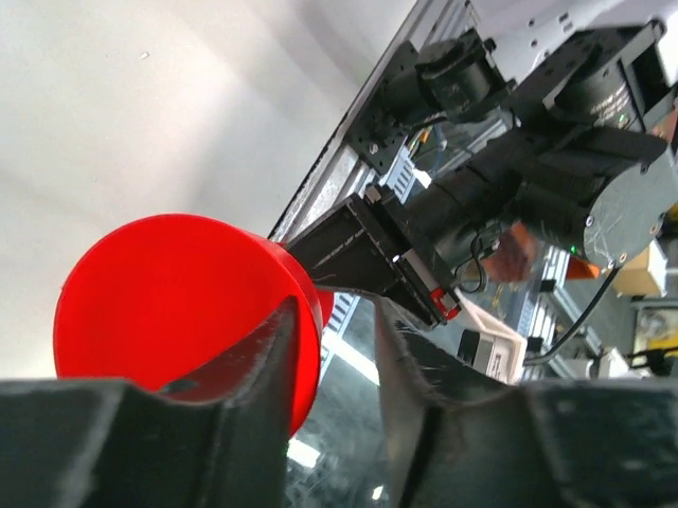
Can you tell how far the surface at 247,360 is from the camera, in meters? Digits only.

0.088

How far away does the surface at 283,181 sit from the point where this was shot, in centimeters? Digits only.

42.0

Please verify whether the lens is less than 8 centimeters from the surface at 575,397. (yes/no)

yes

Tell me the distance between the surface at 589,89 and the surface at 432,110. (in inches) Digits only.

10.1

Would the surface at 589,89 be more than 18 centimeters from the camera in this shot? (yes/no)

yes

